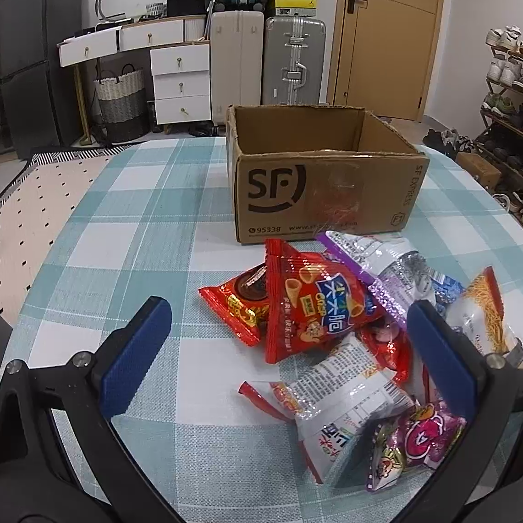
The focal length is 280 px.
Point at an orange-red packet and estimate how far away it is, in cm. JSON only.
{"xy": [318, 301], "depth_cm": 18.9}
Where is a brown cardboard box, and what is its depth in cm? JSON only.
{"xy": [308, 170], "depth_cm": 29.1}
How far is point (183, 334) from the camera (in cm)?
24.4
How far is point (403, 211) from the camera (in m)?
0.349
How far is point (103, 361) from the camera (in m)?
0.064
